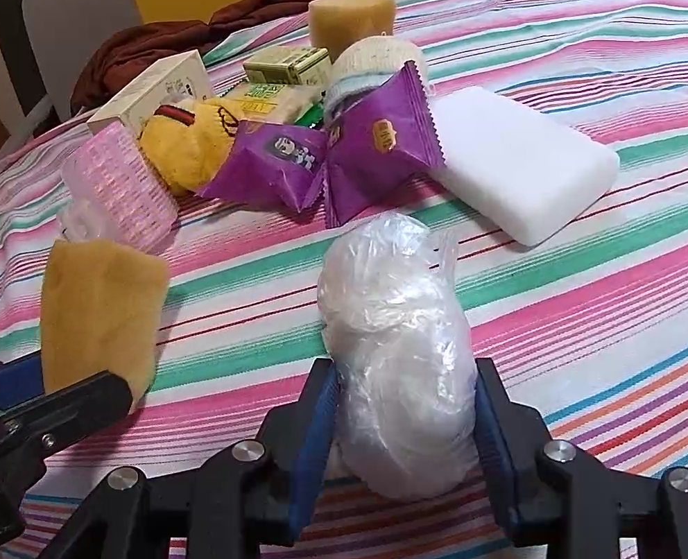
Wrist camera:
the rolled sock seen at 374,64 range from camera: 8 inches
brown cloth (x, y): 245,12
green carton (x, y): 287,67
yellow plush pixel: 186,147
